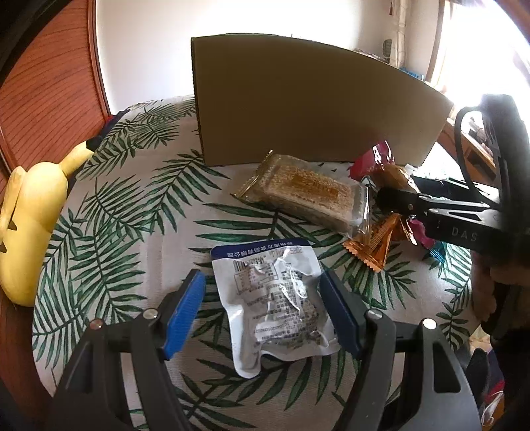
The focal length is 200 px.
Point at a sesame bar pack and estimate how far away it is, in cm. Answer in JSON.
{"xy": [308, 196], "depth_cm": 14.8}
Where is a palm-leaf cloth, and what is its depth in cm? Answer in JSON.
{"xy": [132, 199], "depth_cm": 15.8}
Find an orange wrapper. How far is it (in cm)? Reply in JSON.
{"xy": [374, 245], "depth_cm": 12.9}
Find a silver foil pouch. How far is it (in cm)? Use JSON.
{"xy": [275, 305], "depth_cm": 10.2}
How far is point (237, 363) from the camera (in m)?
0.087
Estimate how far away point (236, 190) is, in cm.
17.2
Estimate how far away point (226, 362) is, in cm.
9.2
